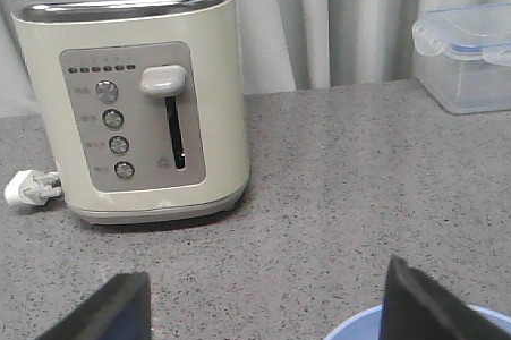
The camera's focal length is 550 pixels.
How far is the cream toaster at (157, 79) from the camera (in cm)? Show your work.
Physical size ≈ 14.1 cm
Opposite edges: (34, 90), (239, 72)
Size in pixels = √((239 - 34)² + (90 - 72)²) = 206 px
Distance = focal length × physical size / size in pixels = 550 × 14.1 / 206 = 37.6 cm
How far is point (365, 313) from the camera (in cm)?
28.4
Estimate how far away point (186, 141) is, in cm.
39.6
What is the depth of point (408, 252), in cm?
40.6
